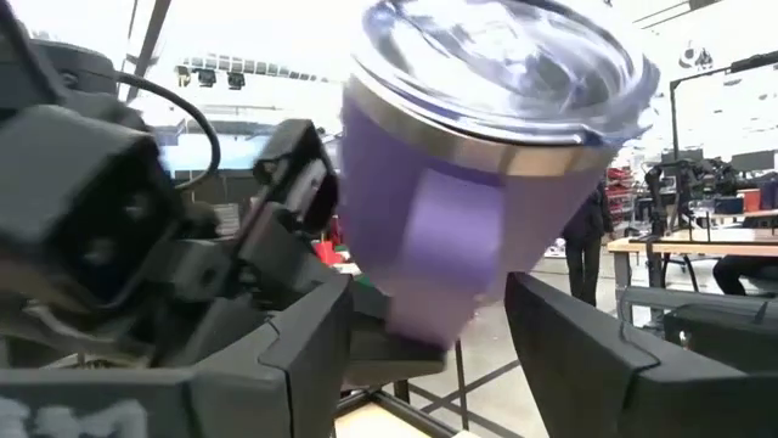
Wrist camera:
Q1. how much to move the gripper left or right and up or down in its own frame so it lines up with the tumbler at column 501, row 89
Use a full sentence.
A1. It's 0.8 inches to the right and 2.0 inches up in the gripper's frame.

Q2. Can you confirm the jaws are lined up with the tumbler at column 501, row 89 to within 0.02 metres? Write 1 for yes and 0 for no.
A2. 0

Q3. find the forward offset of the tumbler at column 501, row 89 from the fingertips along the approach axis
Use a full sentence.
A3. Depth-wise, along the approach, the tumbler at column 501, row 89 lies in front of the fingers by 0.6 inches.

